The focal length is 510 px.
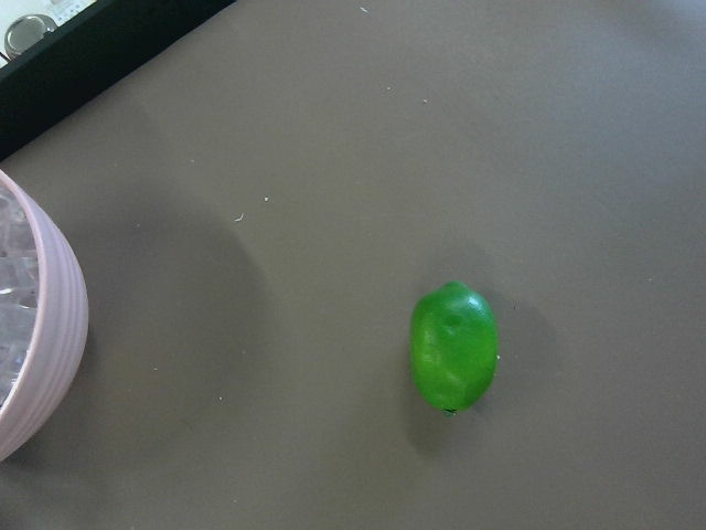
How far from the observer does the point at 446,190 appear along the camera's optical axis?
1.116 ft

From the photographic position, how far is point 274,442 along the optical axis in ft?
1.023

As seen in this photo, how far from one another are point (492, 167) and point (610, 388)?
15.4 centimetres

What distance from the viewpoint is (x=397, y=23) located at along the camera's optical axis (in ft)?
1.242

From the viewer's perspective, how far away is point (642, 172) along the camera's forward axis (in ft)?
1.071

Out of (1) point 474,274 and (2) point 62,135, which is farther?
(2) point 62,135

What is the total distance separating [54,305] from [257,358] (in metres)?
0.119

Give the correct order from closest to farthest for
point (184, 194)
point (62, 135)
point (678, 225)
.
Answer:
point (678, 225)
point (184, 194)
point (62, 135)

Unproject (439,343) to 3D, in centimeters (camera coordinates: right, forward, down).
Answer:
(4.6, 27.2, 4.0)

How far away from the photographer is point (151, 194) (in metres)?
0.367

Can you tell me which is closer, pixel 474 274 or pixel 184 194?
pixel 474 274

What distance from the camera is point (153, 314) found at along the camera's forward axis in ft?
1.126

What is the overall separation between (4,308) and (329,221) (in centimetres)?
19.8

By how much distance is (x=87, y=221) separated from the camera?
0.368 metres

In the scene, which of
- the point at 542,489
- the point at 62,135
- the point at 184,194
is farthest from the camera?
the point at 62,135

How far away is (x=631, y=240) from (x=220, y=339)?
0.874 ft

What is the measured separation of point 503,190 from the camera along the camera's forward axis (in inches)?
13.19

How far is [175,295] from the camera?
0.345 m

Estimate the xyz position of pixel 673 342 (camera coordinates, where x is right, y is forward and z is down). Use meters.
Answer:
(0.186, 0.298, 0.044)

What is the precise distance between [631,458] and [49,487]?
1.149ft

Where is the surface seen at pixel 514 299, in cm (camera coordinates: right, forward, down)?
(9.9, 31.6, 2.0)

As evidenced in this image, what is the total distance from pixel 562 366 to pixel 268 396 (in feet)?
0.584

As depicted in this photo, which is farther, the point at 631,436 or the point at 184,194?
the point at 184,194
